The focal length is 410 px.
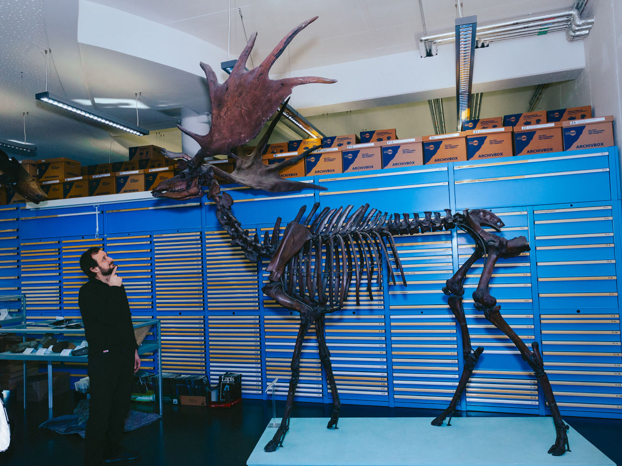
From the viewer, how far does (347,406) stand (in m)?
4.53

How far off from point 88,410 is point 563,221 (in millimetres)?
5303

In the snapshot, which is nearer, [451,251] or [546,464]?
[546,464]

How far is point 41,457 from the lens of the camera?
3.57 meters

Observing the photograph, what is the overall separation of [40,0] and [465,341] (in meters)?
4.93

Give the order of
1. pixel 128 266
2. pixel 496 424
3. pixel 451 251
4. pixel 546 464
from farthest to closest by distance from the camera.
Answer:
pixel 128 266 > pixel 451 251 > pixel 496 424 > pixel 546 464

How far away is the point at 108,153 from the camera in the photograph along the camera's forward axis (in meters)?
8.22

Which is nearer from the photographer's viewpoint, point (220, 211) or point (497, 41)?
point (220, 211)

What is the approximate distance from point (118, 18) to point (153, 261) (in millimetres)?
2835

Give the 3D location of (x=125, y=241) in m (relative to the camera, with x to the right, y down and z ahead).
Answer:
(-2.49, 0.12, 5.48)

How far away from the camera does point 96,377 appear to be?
10.4ft

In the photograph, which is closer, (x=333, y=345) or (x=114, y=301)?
(x=114, y=301)

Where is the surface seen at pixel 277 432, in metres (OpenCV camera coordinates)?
(-0.28, 1.65, 3.37)

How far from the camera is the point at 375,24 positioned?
181 inches

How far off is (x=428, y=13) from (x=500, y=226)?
99.6 inches

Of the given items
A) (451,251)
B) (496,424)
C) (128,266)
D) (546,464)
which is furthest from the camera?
(128,266)

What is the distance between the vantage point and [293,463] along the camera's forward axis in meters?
3.10

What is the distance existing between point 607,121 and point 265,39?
3.76 meters

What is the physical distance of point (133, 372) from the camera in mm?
3484

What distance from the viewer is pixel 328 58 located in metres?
5.35

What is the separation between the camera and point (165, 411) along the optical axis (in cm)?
459

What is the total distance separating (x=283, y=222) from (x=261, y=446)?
2401mm

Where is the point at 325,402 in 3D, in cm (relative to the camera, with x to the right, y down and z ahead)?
(17, 193, 465)
